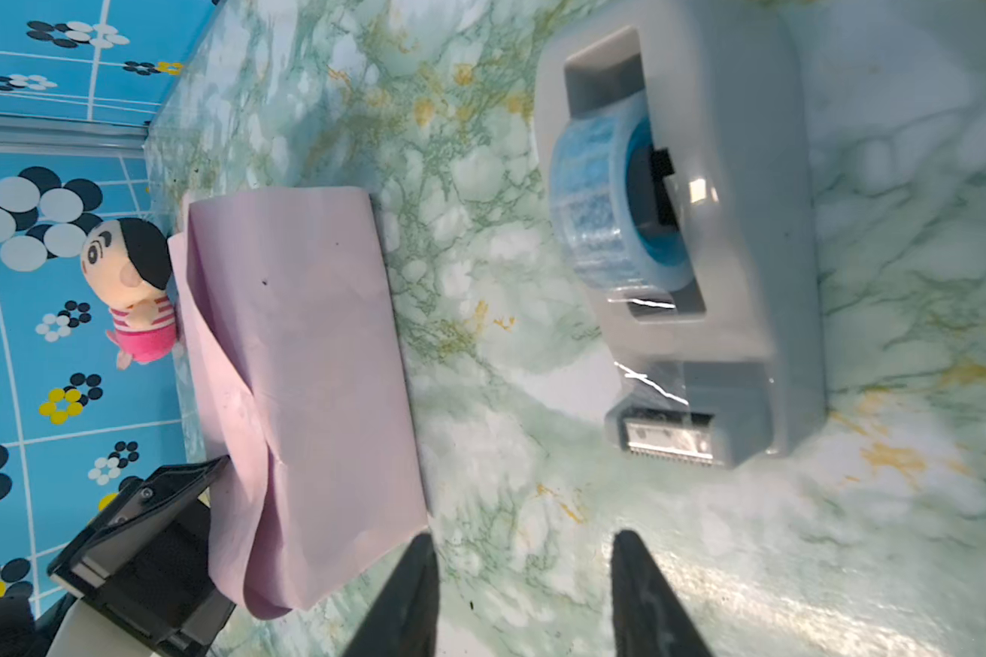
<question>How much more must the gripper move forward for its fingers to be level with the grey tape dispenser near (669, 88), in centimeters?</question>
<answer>The approach depth from the fingertips to the grey tape dispenser near (669, 88) is about 5.2 centimeters.</answer>
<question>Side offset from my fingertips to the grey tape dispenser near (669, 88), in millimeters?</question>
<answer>For the fingers to line up with the grey tape dispenser near (669, 88), the hand should shift 33 millimeters to the right.</answer>
